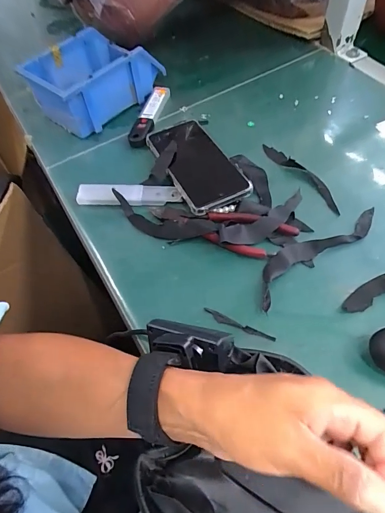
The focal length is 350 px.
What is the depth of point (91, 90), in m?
0.493
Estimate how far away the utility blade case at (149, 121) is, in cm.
51.4
